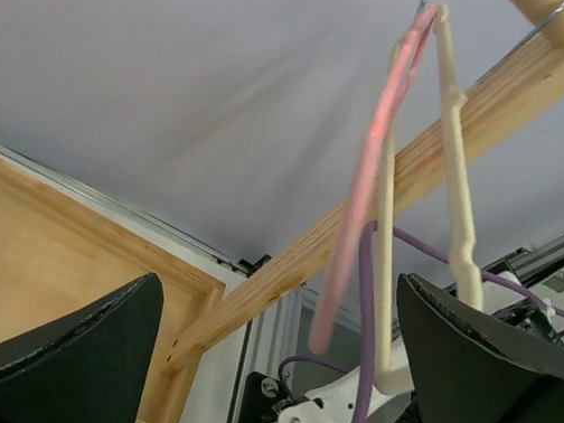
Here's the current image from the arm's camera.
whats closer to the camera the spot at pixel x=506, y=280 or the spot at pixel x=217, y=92 The spot at pixel x=506, y=280
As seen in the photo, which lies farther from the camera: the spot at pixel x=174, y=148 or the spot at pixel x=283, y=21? The spot at pixel x=174, y=148
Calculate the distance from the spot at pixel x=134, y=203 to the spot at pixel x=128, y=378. Roughly 25.6 in
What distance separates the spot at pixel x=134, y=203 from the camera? Roughly 28.8 in
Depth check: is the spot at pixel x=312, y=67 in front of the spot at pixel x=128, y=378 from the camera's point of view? No
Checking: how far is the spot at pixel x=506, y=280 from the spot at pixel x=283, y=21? Roughly 15.1 in
